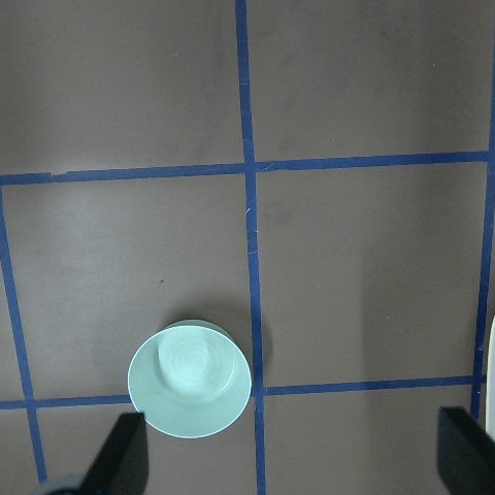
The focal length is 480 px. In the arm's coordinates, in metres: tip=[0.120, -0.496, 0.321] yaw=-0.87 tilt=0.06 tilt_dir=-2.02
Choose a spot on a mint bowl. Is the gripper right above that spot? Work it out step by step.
Mint bowl: pixel (190, 378)
Where the gripper would land: (258, 253)
Offset right in the image: about -0.075 m
Offset up in the image: about -0.134 m
Image right, in the arm's axes = (cos(yaw), sin(yaw)) = (cos(-0.87), sin(-0.87)) = (0.645, -0.764)
Image up, in the arm's axes = (-sin(yaw), cos(yaw)) = (0.764, 0.645)
Move = offset right * image right + offset up * image up = -0.075 * (0.645, -0.764) + (-0.134) * (0.764, 0.645) = (-0.151, -0.029) m
Goal = tip + move = (0.120, -0.496) + (-0.151, -0.029) = (-0.031, -0.525) m
Length of the move = sqrt((-0.151)^2 + (-0.029)^2) = 0.154 m
Lined up (within 0.02 m)? 0.154 >= 0.02, so no
